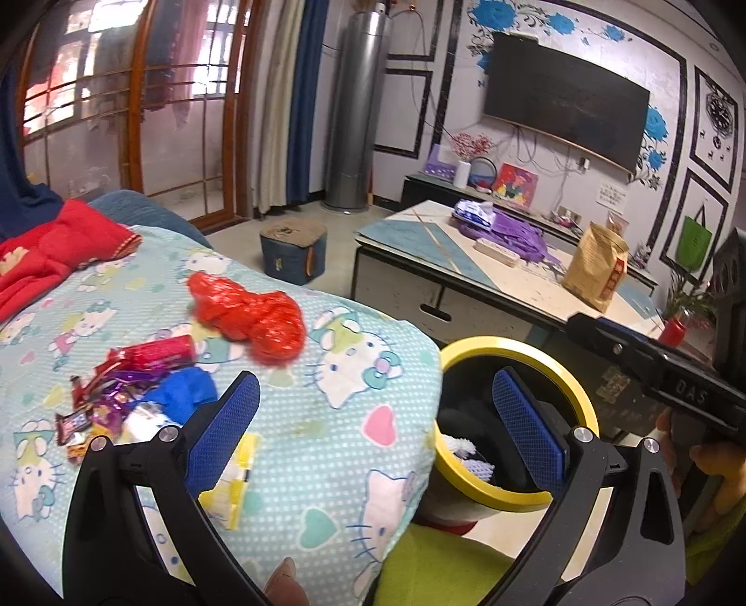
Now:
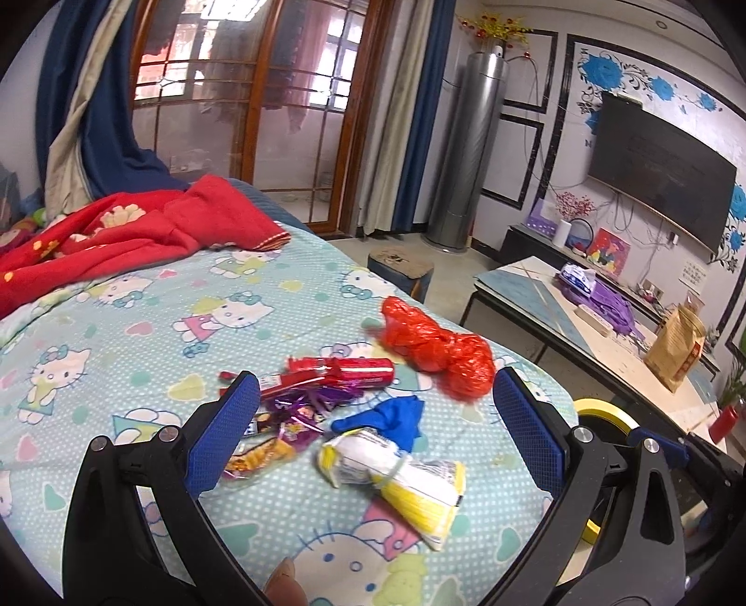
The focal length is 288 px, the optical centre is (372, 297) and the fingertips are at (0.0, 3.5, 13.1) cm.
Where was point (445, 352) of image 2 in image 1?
[245, 317]
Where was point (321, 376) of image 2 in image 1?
[117, 362]
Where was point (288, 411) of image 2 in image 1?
[106, 399]
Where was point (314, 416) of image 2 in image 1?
[128, 400]
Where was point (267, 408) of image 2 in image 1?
[92, 398]
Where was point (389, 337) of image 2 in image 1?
[200, 312]
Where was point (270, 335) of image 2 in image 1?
[111, 335]
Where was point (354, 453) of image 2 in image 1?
[128, 428]
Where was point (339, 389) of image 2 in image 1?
[141, 371]
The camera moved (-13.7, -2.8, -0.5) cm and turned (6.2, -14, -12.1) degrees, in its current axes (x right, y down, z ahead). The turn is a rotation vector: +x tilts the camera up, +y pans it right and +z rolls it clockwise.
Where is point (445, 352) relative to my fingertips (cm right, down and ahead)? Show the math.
Same point in image 1: (245, 317)
Lens distortion: too large to triangulate
Estimated depth: about 28.1 cm
Right of the camera: about 7.4 cm
Down from the camera: about 5.6 cm
Offset = (right, down, depth) - fingertips = (7.4, 5.6, 28.1) - (0.0, 3.5, 13.1) = (7.4, 2.1, 15.0) cm
Between the fingers? no
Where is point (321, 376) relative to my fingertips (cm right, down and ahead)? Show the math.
Same point in image 1: (117, 362)
Lens distortion: too large to triangulate
Estimated depth: about 21.3 cm
Right of the camera: about -3.9 cm
Down from the camera: about 6.1 cm
Offset = (right, down, depth) - fingertips = (-3.9, 6.1, 21.3) - (0.0, 3.5, 13.1) = (-3.9, 2.6, 8.2) cm
Between the fingers? no
